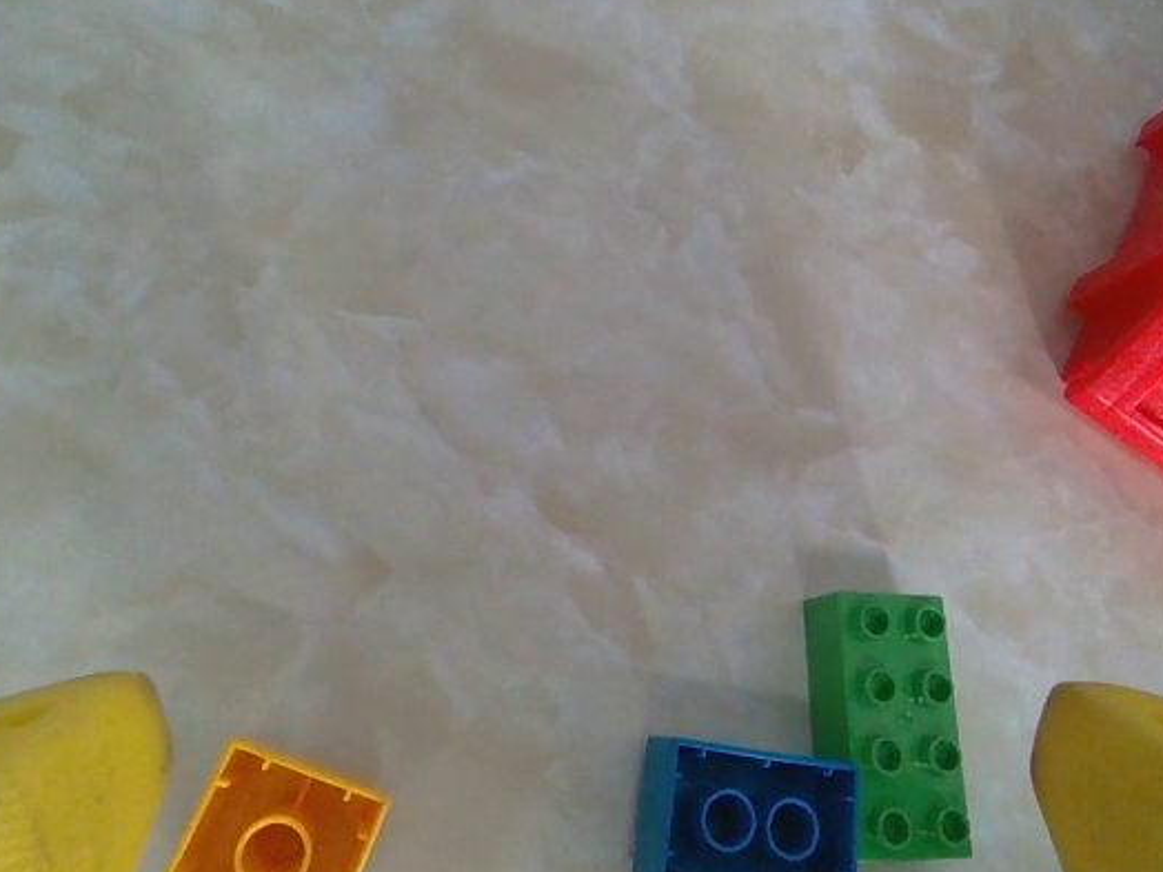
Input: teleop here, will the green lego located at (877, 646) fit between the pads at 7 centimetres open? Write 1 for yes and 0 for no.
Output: 1
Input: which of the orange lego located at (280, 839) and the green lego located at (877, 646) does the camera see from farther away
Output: Probably the green lego.
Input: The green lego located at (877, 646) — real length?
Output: I'd guess 6.2 centimetres.
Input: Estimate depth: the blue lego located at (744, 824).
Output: Estimated at 19.9 centimetres.
